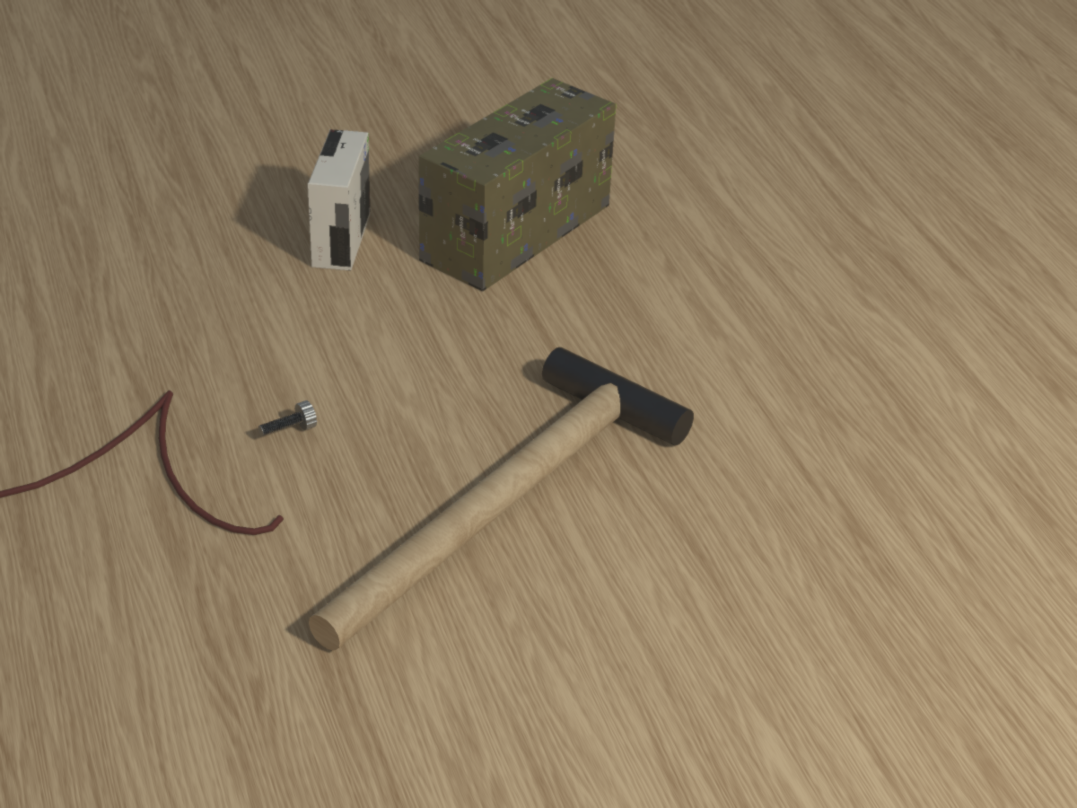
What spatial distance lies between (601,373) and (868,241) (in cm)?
31.0

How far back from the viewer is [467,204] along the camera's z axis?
1334mm

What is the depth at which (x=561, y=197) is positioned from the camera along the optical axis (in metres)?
1.405

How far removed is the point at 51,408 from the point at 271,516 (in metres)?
0.193

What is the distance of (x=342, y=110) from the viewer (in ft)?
5.179

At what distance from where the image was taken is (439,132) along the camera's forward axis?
5.103ft

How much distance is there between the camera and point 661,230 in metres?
1.447

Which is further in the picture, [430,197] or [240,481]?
[430,197]

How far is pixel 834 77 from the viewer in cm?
165.8

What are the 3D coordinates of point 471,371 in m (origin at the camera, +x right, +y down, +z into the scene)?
(-0.048, -0.023, 1.294)

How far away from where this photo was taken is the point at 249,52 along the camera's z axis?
1656 millimetres

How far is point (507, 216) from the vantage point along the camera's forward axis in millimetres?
1354

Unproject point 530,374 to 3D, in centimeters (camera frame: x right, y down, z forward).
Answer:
(-0.5, -2.1, 129.3)

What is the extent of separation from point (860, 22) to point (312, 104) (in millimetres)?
541

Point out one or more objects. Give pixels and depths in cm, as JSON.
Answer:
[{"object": "bolt", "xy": [300, 417], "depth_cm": 122.8}]

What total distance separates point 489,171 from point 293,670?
433 mm

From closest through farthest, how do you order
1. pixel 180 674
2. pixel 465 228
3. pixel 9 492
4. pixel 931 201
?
pixel 180 674 < pixel 9 492 < pixel 465 228 < pixel 931 201

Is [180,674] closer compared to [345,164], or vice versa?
[180,674]
